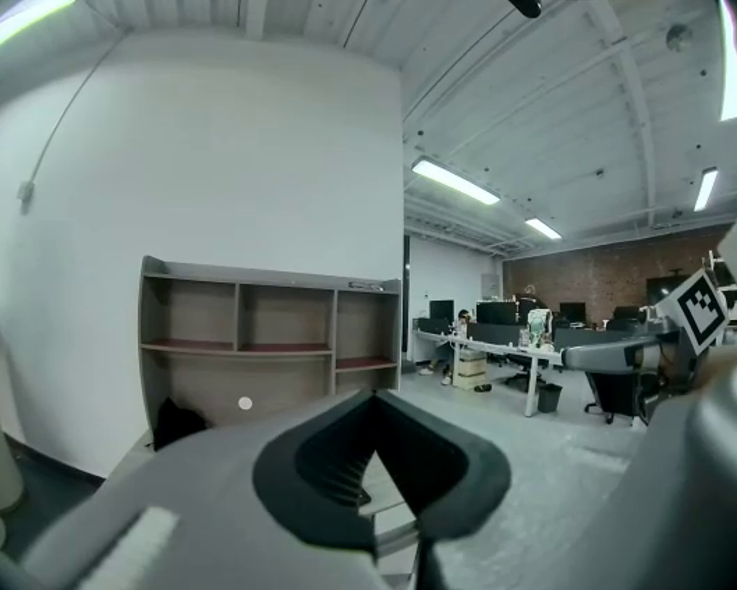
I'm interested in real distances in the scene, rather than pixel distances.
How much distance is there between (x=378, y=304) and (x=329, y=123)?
892 mm

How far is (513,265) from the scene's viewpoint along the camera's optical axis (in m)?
4.63

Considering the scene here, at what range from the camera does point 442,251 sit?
411.8 cm

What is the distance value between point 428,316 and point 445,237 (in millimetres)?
1586

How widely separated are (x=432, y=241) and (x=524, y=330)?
2526 mm

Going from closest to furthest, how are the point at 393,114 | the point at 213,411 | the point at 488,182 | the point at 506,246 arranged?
the point at 213,411 < the point at 393,114 < the point at 488,182 < the point at 506,246

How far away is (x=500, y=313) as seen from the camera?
231.1cm

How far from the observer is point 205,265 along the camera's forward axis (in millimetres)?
619

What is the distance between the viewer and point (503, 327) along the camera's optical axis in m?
2.22

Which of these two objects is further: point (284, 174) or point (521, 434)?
point (521, 434)

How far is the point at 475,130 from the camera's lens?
5.008 ft

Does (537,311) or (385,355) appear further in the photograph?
(537,311)

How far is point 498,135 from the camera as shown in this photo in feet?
5.01

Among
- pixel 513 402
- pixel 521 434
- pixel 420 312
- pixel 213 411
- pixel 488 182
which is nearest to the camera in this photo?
pixel 213 411

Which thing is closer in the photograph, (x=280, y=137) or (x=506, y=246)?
(x=280, y=137)

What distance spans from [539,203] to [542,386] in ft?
8.80

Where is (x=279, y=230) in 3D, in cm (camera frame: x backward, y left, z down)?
(-73.0, 33.5, -24.2)

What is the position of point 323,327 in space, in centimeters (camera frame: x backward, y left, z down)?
(-79.6, 17.2, 12.7)

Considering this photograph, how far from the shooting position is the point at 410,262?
12.427 ft

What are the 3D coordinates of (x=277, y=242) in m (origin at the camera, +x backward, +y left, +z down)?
(-0.728, 0.336, -0.192)

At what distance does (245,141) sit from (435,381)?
3.46m

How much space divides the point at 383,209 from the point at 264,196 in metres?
0.52

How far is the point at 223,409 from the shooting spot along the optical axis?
0.62m
